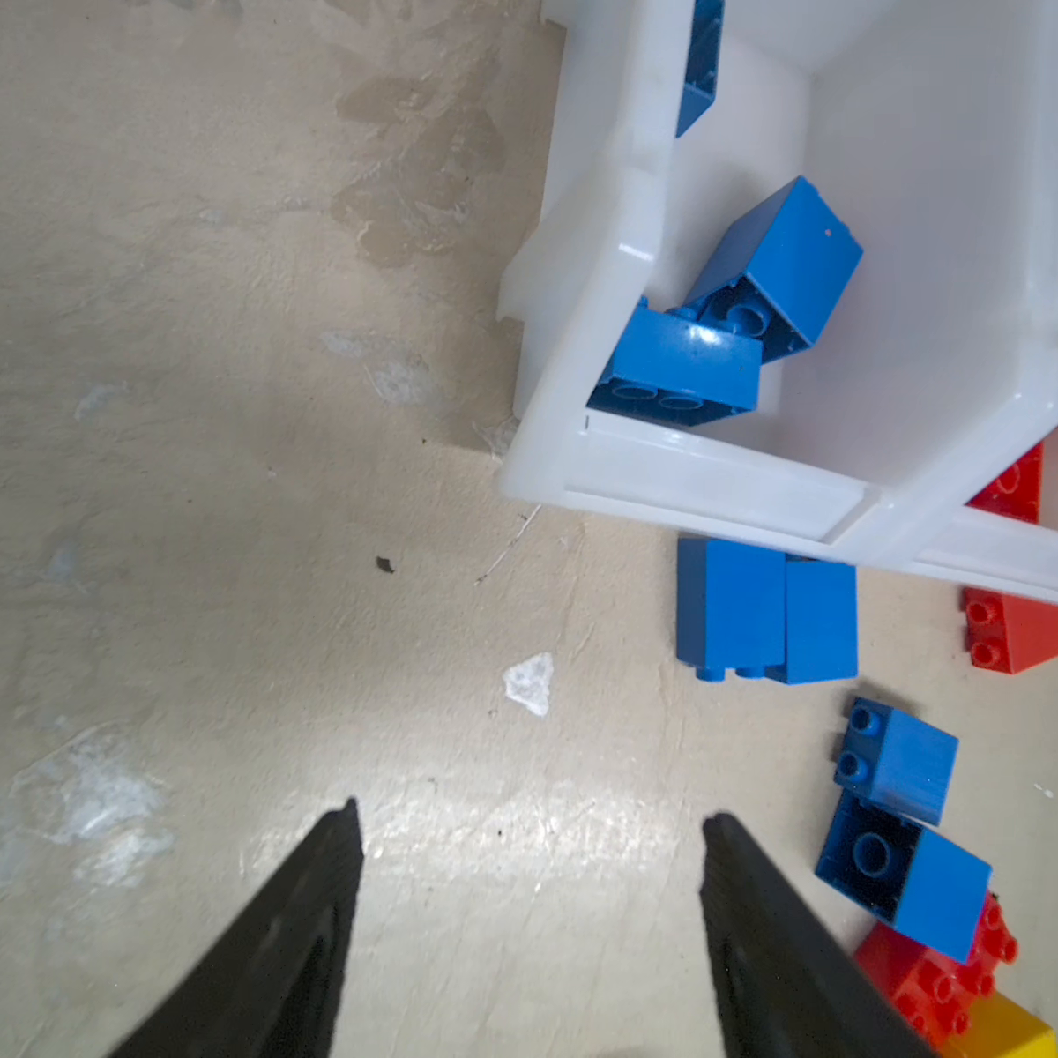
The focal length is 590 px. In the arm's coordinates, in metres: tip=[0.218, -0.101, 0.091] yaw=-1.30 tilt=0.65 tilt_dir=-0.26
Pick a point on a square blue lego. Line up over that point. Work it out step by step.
Square blue lego: pixel (730, 578)
Going straight down, the gripper lands at: (431, 729)
Offset right in the picture ≈ 0.093 m
Offset up in the picture ≈ 0.039 m
Picture right, in the arm's axes = (cos(yaw), sin(yaw)) = (cos(-1.30), sin(-1.30)) = (0.267, -0.964)
Picture up, in the arm's axes = (-sin(yaw), cos(yaw)) = (0.964, 0.267)
Move = offset right × picture right + offset up × picture up = 0.093 × (0.267, -0.964) + 0.039 × (0.964, 0.267) = (0.062, -0.079) m
New position = tip + move = (0.218, -0.101) + (0.062, -0.079) = (0.280, -0.180) m
Distance to move = √(0.062² + (-0.079)²) = 0.100 m
Already lined up (within 0.02 m)? 0.100 ≥ 0.02, so no
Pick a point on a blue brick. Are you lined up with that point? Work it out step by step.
Blue brick: pixel (894, 769)
Going straight down, the gripper lands at: (431, 729)
Offset right in the picture ≈ 0.163 m
Offset up in the picture ≈ -0.026 m
Picture right, in the arm's axes = (cos(yaw), sin(yaw)) = (cos(-1.30), sin(-1.30)) = (0.267, -0.964)
Picture up, in the arm's axes = (-sin(yaw), cos(yaw)) = (0.964, 0.267)
Move = offset right × picture right + offset up × picture up = 0.163 × (0.267, -0.964) + (-0.026) × (0.964, 0.267) = (0.018, -0.164) m
New position = tip + move = (0.218, -0.101) + (0.018, -0.164) = (0.236, -0.265) m
Distance to move = √(0.018² + (-0.164)²) = 0.165 m
Lined up (within 0.02 m)? 0.165 ≥ 0.02, so no
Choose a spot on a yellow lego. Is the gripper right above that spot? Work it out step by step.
Yellow lego: pixel (1000, 1019)
Going straight down, the gripper lands at: (431, 729)
Offset right in the picture ≈ 0.207 m
Offset up in the picture ≈ -0.114 m
Picture right, in the arm's axes = (cos(yaw), sin(yaw)) = (cos(-1.30), sin(-1.30)) = (0.267, -0.964)
Picture up, in the arm's axes = (-sin(yaw), cos(yaw)) = (0.964, 0.267)
Move = offset right × picture right + offset up × picture up = 0.207 × (0.267, -0.964) + (-0.114) × (0.964, 0.267) = (-0.055, -0.230) m
New position = tip + move = (0.218, -0.101) + (-0.055, -0.230) = (0.163, -0.331) m
Distance to move = √((-0.055)² + (-0.230)²) = 0.236 m
Lined up (within 0.02 m)? 0.236 ≥ 0.02, so no
